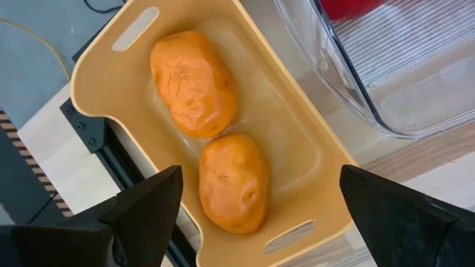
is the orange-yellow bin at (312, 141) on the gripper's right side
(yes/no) yes
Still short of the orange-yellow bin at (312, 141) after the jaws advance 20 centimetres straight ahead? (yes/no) no
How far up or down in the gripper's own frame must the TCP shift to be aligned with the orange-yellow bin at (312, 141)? down by 2.7 centimetres
